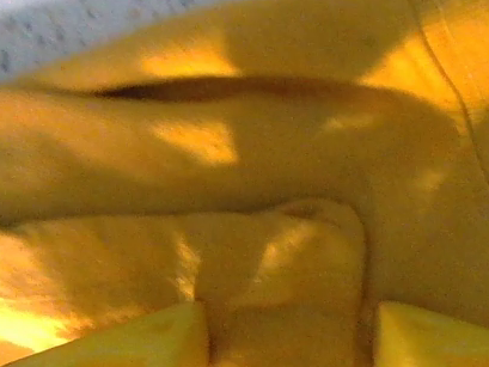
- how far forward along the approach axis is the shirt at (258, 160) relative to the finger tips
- That'd be 1.3 cm.
